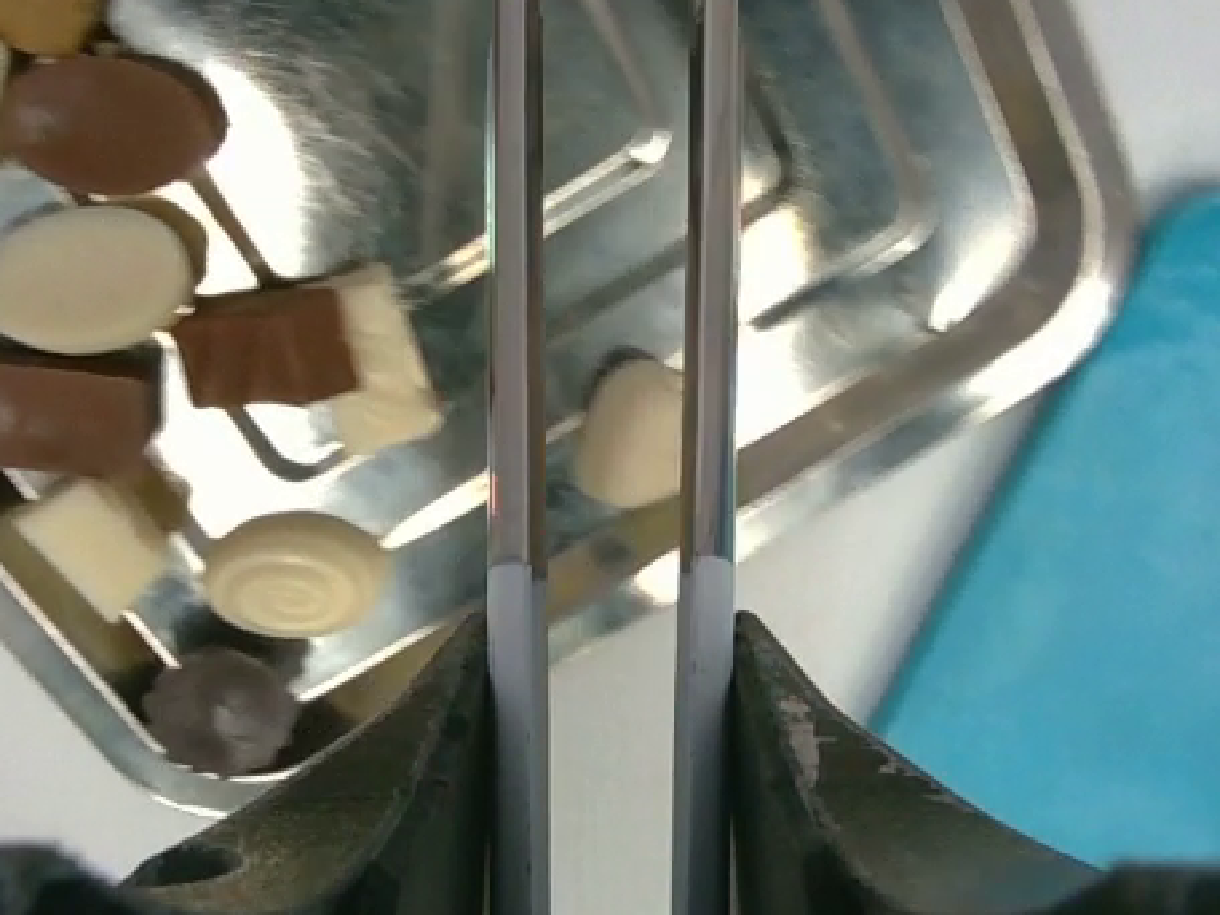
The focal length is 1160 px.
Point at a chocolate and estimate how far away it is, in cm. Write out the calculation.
Location: (111, 121)
Edge pixels: (1, 125), (226, 125)
Span in pixels = 226 - 1 = 225 px
Actual span ≈ 3.8 cm
Distance from the camera = focal length * actual span / span in pixels = 1160 * 3.8 / 225 = 19.6 cm
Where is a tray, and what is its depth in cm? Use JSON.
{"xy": [937, 196], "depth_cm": 25.6}
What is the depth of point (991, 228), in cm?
26.1
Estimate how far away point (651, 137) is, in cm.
24.1
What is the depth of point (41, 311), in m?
0.214
